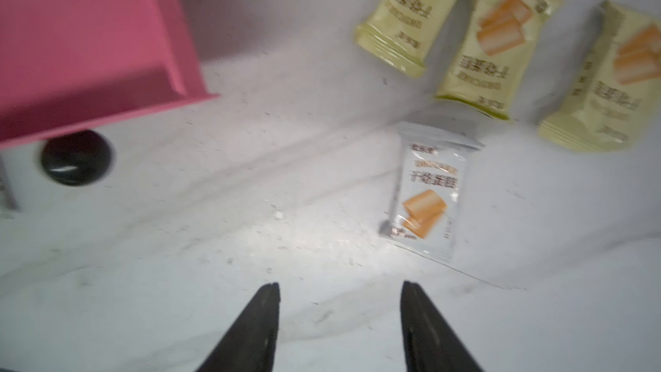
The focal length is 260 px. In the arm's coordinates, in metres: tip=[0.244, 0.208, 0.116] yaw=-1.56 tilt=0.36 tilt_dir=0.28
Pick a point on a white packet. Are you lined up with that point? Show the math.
White packet: pixel (429, 195)
Going straight down, the gripper lands at: (358, 204)
Error right in the picture ≈ 0.051 m
Error up in the picture ≈ 0.008 m
Picture right, in the arm's axes = (cos(yaw), sin(yaw)) = (cos(-1.56), sin(-1.56)) = (0.011, -1.000)
Picture up, in the arm's axes = (-sin(yaw), cos(yaw)) = (1.000, 0.011)
Move = error right * picture right + error up * picture up = 0.051 * (0.011, -1.000) + 0.008 * (1.000, 0.011) = (0.009, -0.051) m
Goal = tip + move = (0.244, 0.208) + (0.009, -0.051) = (0.253, 0.157) m
Distance to move = sqrt(0.009^2 + (-0.051)^2) = 0.052 m
Lined up (within 0.02 m)? 0.052 >= 0.02, so no
